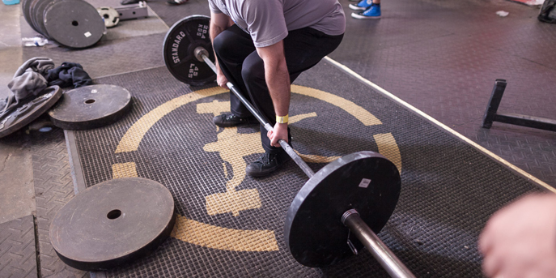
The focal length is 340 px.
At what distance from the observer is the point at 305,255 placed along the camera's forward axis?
50.0 inches

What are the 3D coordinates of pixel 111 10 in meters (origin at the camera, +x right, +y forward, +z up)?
(-2.21, 4.44, 1.71)

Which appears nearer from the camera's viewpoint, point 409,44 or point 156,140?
point 156,140

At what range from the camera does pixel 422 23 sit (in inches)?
184

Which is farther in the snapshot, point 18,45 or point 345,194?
point 18,45

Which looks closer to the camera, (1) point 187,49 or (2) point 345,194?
(2) point 345,194

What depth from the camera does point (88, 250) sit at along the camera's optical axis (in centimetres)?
143

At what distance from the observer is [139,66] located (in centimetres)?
331

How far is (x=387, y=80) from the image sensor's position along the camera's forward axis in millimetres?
3101

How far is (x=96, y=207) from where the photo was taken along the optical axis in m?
1.64

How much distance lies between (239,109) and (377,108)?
1.08m

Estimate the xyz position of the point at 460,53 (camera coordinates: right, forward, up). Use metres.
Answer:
(2.00, 3.69, 0.93)

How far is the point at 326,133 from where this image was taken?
2.34 meters

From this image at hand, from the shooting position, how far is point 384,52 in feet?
12.3

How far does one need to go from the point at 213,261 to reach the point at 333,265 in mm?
528

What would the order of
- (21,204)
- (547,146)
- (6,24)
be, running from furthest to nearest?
(6,24) → (547,146) → (21,204)

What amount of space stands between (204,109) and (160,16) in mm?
2968

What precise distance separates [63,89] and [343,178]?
2.72 m

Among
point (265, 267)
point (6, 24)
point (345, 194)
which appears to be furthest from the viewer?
point (6, 24)

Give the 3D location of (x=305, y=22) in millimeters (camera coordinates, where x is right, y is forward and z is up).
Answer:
(141, 1726, 600)

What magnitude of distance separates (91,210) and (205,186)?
1.87 feet

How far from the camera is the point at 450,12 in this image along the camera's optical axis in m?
5.19

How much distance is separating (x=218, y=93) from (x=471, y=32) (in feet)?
11.5
